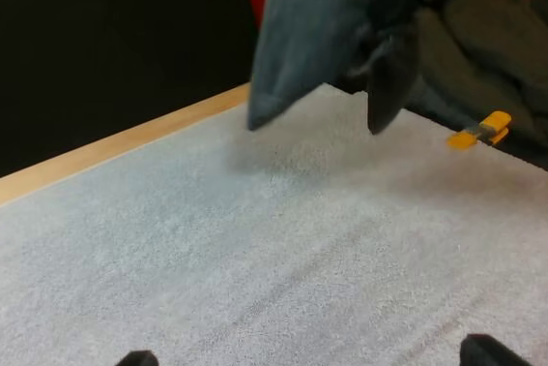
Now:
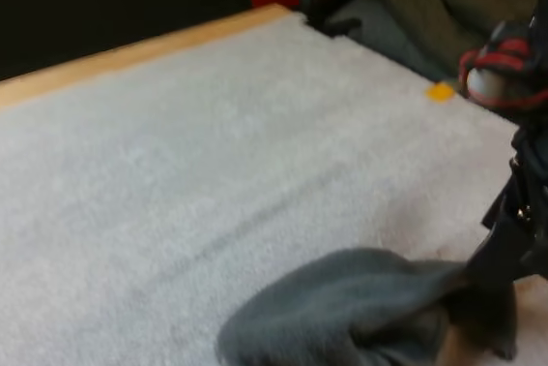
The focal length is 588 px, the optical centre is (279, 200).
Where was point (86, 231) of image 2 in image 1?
[128, 303]
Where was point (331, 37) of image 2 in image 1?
[351, 93]
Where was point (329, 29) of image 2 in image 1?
[348, 84]
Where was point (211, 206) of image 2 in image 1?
[245, 270]
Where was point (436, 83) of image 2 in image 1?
[458, 132]
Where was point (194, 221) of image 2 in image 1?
[230, 286]
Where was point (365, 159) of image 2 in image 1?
[393, 212]
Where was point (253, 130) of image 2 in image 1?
[281, 190]
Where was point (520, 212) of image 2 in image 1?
moved
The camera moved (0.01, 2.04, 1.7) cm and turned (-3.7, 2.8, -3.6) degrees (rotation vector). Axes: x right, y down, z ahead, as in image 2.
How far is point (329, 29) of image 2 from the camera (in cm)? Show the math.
Same point in image 1: (348, 84)
Lens distortion: small
With the camera's turn undone = (348, 84) rotated by (3.7, -2.8, 3.6) degrees = (328, 48)
Parallax in y = 48 - 29 = 19 px
Pixels from centre = 48 - 200 = -152 px
Depth = (focal length × move down - pixels from centre × move ahead) / parallax = (588 × 2.04 - (-152) × 1.7) / 19 = (1199.52 - (-258.4)) / 19 = 1457.92 / 19 = 76.7 cm
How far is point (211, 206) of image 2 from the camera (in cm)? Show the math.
Same point in image 1: (245, 270)
Lens distortion: small
With the camera's turn undone = (245, 270) rotated by (3.7, -2.8, 3.6) degrees = (213, 229)
Parallax in y = 229 - 206 = 23 px
Pixels from centre = 229 - 200 = 29 px
Depth = (focal length × move down - pixels from centre × move ahead) / parallax = (588 × 2.04 - 29 × 1.7) / 23 = (1199.52 - 49.3) / 23 = 1150.22 / 23 = 50.0 cm
